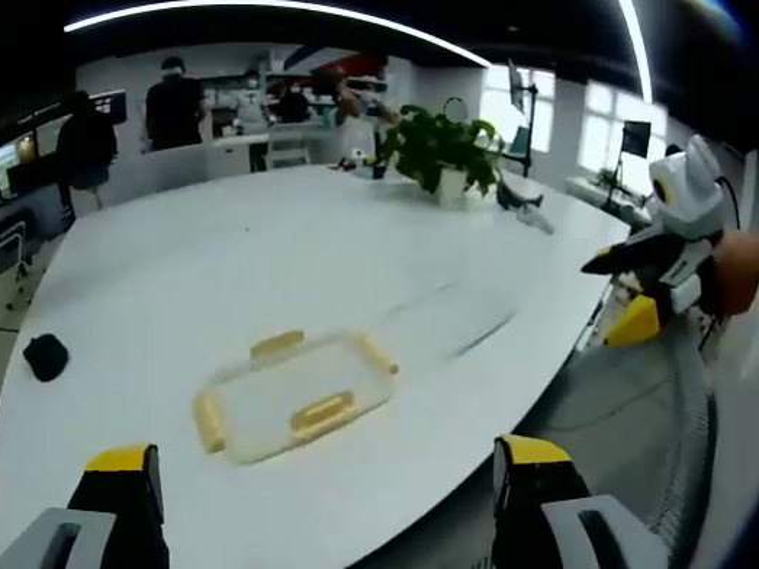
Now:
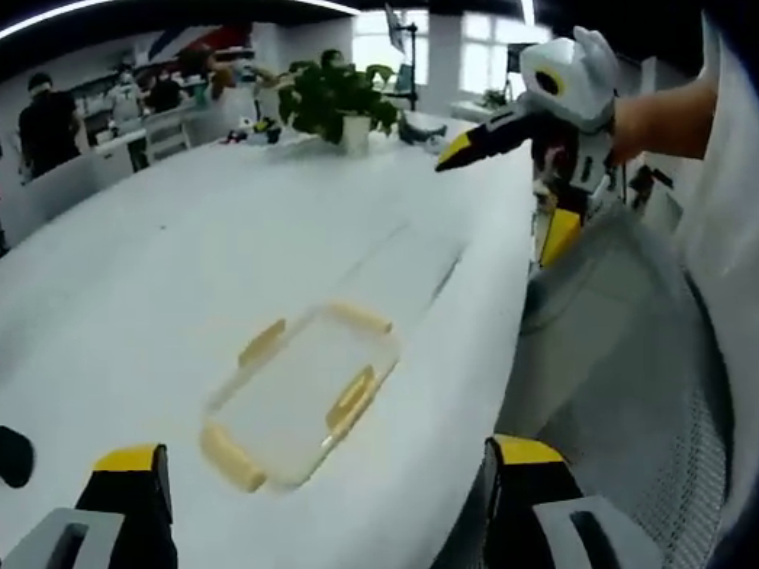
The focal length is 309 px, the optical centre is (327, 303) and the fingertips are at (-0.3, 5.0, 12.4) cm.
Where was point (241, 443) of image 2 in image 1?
[223, 413]
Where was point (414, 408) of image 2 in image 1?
[380, 445]
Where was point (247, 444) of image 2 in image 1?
[227, 416]
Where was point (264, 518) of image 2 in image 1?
[213, 479]
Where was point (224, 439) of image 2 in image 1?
[209, 406]
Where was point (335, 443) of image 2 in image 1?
[296, 445]
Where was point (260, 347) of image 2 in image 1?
[274, 347]
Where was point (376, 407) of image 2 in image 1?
[348, 430]
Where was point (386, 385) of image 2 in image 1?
[367, 416]
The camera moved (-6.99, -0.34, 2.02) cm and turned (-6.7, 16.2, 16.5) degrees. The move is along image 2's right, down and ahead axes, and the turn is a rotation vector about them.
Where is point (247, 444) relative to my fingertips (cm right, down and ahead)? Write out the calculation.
In image 1: (227, 416)
Lens distortion: large, but it mostly cancels out here
With the camera's turn undone = (227, 416) rotated by (6.7, -16.2, -16.5) degrees = (163, 427)
Disparity in x = 163 - 247 = -84 px
Pixels from centre = 163 - 327 = -164 px
Depth = (focal length * move right - pixels from centre * move ahead) / disparity = (309 * (-6.99) - (-164) * 2.02) / (-84) = (-2159.91 - (-331.28)) / (-84) = -1828.63 / (-84) = 21.8 cm
Right of the camera: about -6.3 cm
Down from the camera: about 11.1 cm
Offset = (right, down, depth) - fingertips = (-6.3, 11.1, 21.8) - (-0.3, 5.0, 12.4) = (-6.0, 6.1, 9.4) cm
Between the fingers? no
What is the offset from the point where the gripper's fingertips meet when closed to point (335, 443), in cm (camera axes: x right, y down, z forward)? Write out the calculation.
In image 1: (296, 445)
Lens distortion: small
With the camera's turn undone = (296, 445) rotated by (6.7, -16.2, -16.5) degrees = (246, 425)
Disparity in x = 246 - 335 = -89 px
Pixels from centre = 246 - 327 = -81 px
Depth = (focal length * move right - pixels from centre * move ahead) / disparity = (309 * (-6.99) - (-81) * 2.02) / (-89) = (-2159.91 - (-163.62)) / (-89) = -1996.29 / (-89) = 22.4 cm
Right of the camera: about 0.7 cm
Down from the camera: about 11.0 cm
Offset = (right, down, depth) - fingertips = (0.7, 11.0, 22.4) - (-0.3, 5.0, 12.4) = (1.0, 6.0, 10.0) cm
Between the fingers? no
